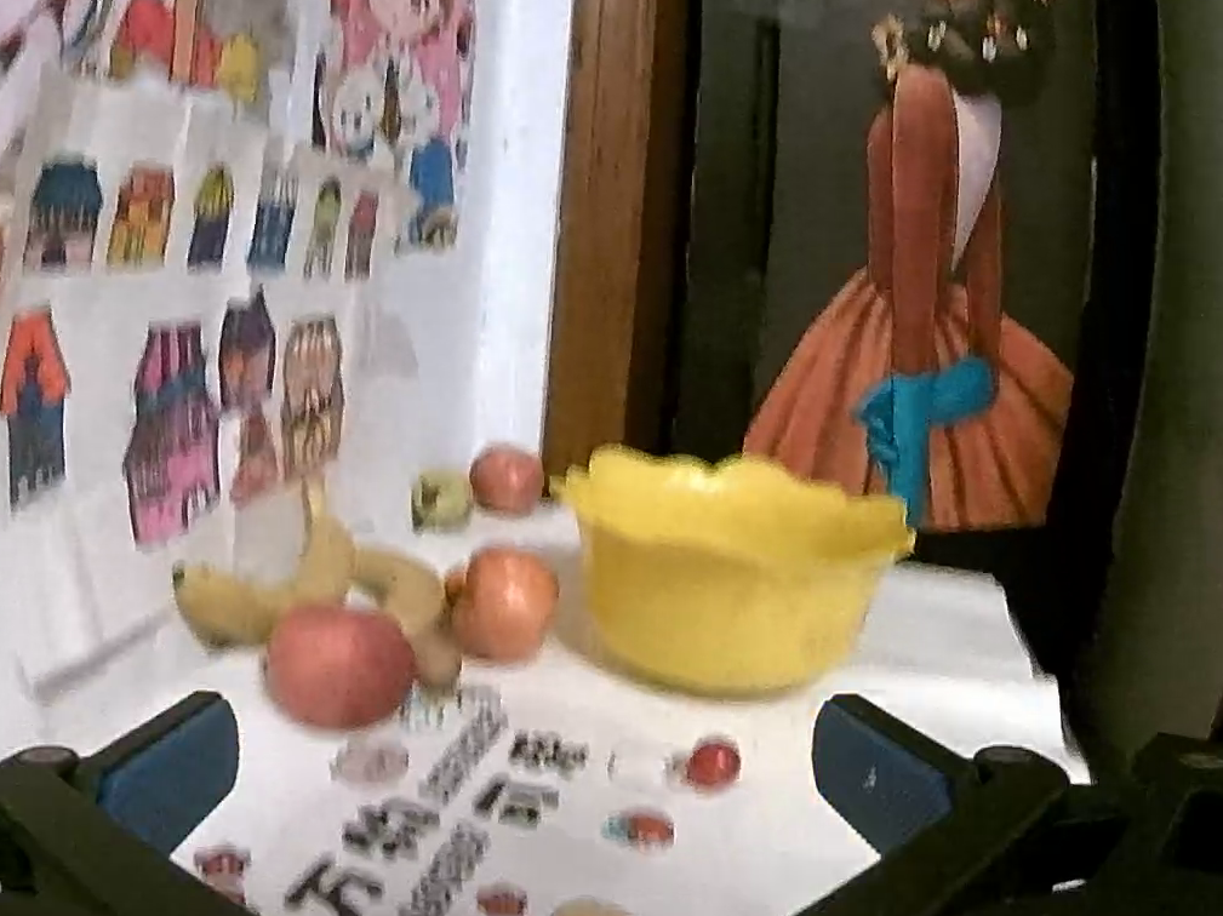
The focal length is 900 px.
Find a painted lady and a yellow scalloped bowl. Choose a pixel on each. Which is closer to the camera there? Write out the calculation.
Painted lady: pixel (931, 153), depth ≈ 104.5 cm
Yellow scalloped bowl: pixel (731, 583), depth ≈ 43.0 cm
Compare the depths: 43.0 < 104.5
Closer to the camera: yellow scalloped bowl
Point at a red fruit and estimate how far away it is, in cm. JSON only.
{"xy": [507, 477], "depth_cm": 78.9}
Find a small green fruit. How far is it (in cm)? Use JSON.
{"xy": [443, 498], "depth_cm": 73.5}
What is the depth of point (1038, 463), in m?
1.218
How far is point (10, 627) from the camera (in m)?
0.332
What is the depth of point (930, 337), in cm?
111.1
